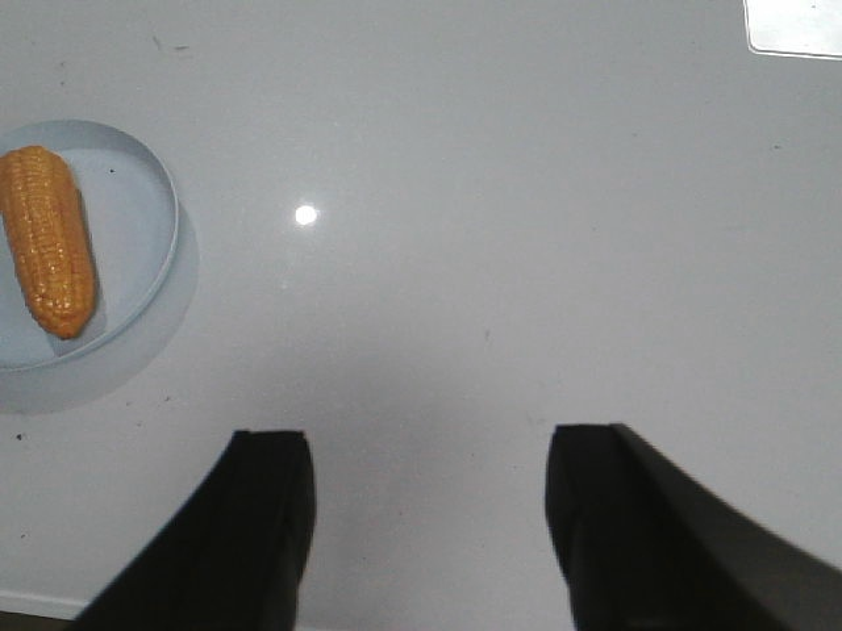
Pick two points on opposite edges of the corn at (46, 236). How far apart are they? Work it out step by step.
Actual span ≈ 12.9 cm
Edges: (26, 148), (69, 337)
Span in pixels = √((69 − 26)² + (337 − 148)²) = 194 px
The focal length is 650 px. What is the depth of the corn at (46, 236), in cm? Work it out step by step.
Depth = focal length × actual span / span in pixels = 650 × 12.9 / 194 = 43.2 cm
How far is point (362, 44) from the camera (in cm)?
50.4
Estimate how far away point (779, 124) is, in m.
0.466
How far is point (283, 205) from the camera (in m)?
0.448
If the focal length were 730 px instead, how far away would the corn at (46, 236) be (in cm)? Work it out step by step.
Depth = focal length × actual span / span in pixels = 730 × 12.9 / 194 = 48.5 cm
